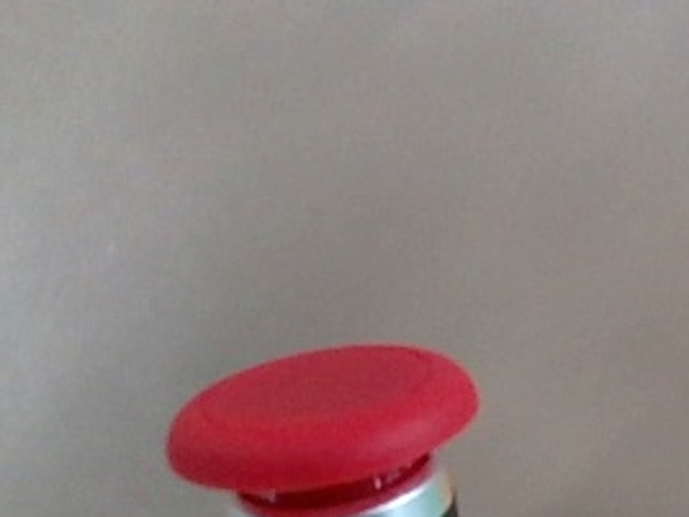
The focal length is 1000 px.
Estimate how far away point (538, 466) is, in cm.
40.4
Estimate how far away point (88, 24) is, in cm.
31.9
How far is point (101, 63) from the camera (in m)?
0.324
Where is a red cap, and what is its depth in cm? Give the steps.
Location: (317, 433)
Edge pixels: (167, 453), (473, 415)
Size in the image = √((473 - 167)² + (453 - 415)²) = 308 px
Real size ≈ 3.9 cm
Depth = focal length × real size / size in the image = 1000 × 3.9 / 308 = 12.7 cm
